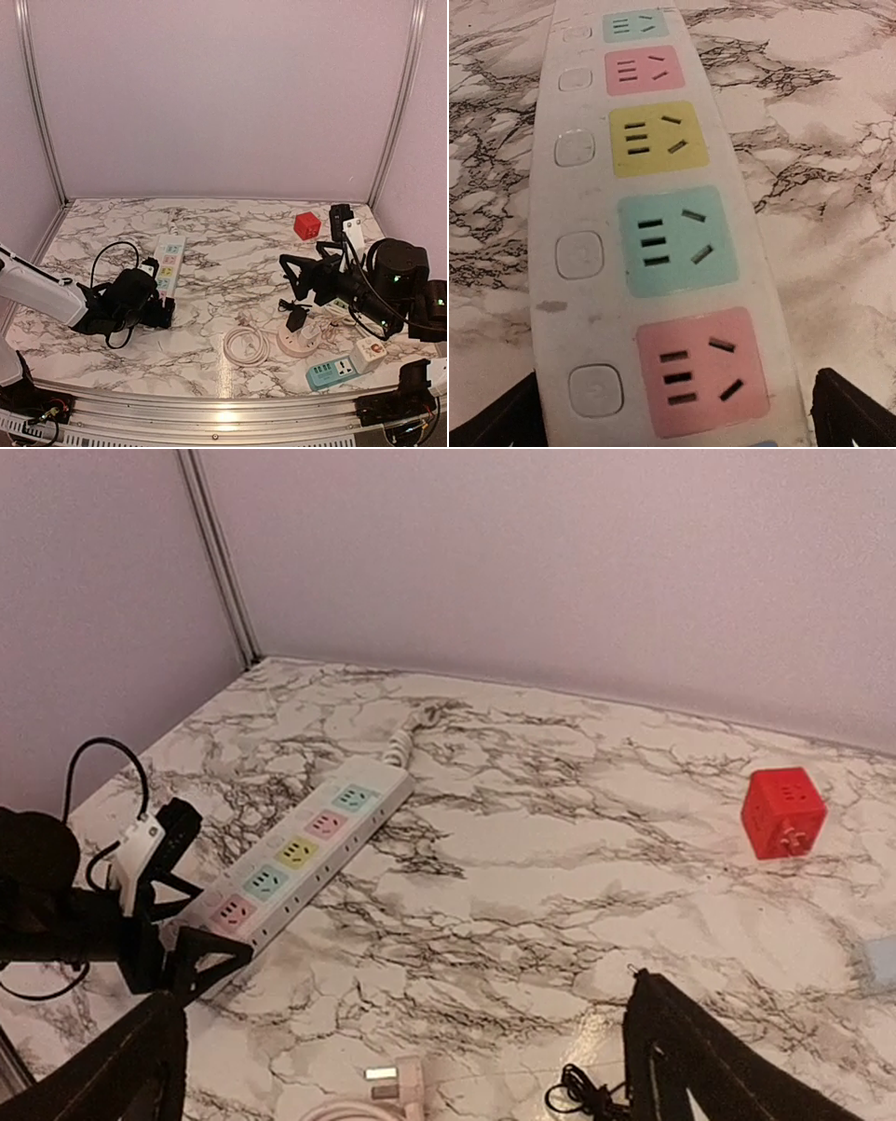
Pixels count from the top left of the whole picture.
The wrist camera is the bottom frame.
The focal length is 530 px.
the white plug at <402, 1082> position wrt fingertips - right: 1 cm, down: 23 cm, forward: 11 cm
